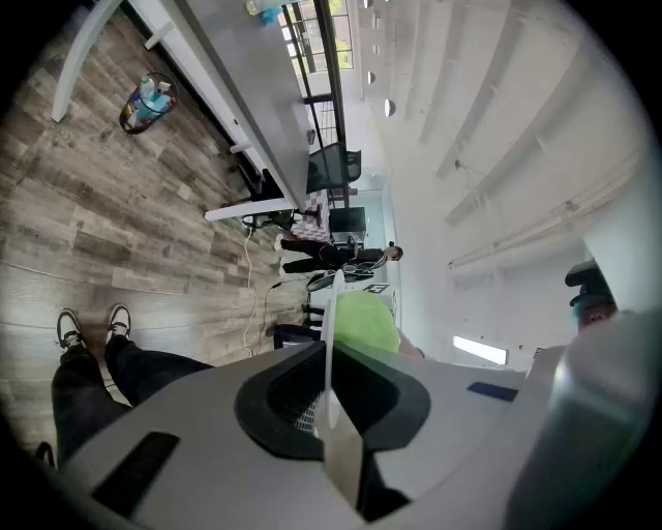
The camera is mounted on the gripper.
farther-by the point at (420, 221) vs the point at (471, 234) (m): 1.13
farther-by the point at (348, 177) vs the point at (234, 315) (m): 0.22
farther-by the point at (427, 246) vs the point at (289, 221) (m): 2.30
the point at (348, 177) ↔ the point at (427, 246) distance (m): 3.15
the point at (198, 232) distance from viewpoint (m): 0.78
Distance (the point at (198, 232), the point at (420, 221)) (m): 4.24
